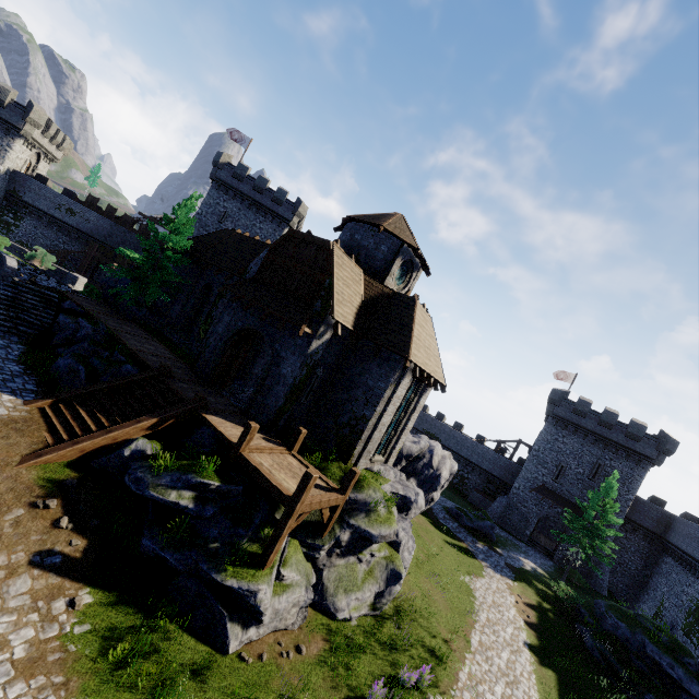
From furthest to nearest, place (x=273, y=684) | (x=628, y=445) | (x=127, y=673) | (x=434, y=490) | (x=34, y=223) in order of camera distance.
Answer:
(x=34, y=223)
(x=628, y=445)
(x=434, y=490)
(x=273, y=684)
(x=127, y=673)

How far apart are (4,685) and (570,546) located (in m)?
44.9

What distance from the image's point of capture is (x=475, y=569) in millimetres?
24078

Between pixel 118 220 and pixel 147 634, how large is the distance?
48.0 metres

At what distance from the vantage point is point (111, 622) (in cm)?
873

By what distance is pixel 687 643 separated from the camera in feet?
81.5

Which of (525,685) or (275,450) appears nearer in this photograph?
(275,450)

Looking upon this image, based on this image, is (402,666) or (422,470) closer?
(402,666)

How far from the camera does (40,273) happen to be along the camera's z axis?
23297 millimetres

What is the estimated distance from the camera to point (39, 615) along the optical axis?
8.05 metres

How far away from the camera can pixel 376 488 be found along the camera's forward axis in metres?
15.3

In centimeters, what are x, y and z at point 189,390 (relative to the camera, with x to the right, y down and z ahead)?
(-711, 182, 1552)

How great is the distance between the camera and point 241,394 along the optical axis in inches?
805

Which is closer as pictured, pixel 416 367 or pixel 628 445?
pixel 416 367

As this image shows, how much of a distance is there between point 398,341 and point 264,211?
1311 inches

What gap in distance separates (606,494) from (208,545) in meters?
33.9

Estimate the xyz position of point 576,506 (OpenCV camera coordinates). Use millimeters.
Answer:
(24296, 16802, 37469)

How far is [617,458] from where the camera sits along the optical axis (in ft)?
121

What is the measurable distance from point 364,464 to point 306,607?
6640 millimetres

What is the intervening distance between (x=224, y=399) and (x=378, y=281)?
33.0 feet

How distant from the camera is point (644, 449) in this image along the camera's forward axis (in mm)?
35812

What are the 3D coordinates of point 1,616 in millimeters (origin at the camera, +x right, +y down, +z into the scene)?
(-7589, 5826, 7625)

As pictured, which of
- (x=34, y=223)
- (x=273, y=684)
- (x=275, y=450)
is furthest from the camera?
(x=34, y=223)
